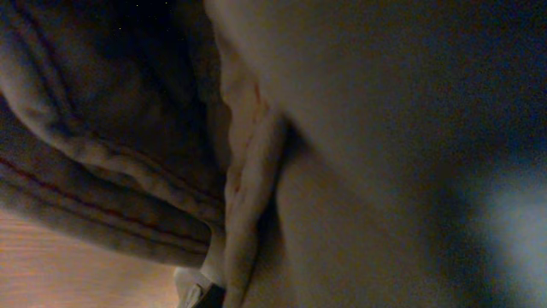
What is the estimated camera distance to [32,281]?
10.29 inches

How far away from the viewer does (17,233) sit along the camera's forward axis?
0.266 m

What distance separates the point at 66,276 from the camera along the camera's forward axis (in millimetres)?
288

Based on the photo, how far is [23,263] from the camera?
0.859ft

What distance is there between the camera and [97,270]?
1.040ft

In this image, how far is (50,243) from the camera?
288 mm
